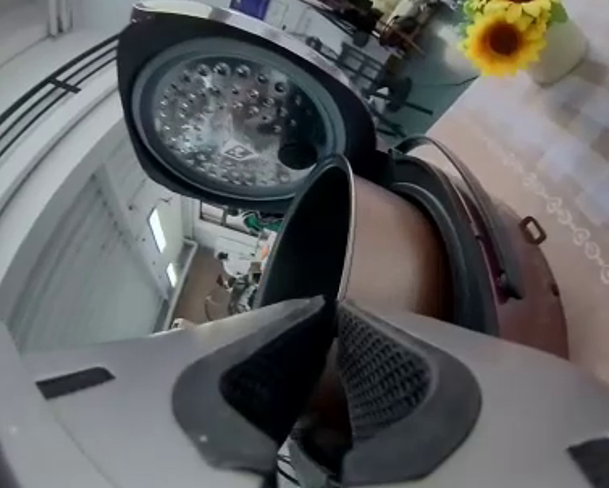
As seen in the photo, which lies farther from the camera: pixel (464, 260) or pixel (270, 21)? Return JSON.
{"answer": "pixel (270, 21)"}
As seen in the photo, which lies farther from the camera: pixel (369, 49) or pixel (541, 188)? Return JSON.
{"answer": "pixel (369, 49)"}
As seen in the photo, which lies farther from the camera: pixel (120, 244) or pixel (222, 0)? Return JSON.
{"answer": "pixel (120, 244)"}
What depth would a depth sensor at the camera report for pixel (121, 185)? [cm] A rough figure will do. Return JSON.
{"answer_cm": 237}
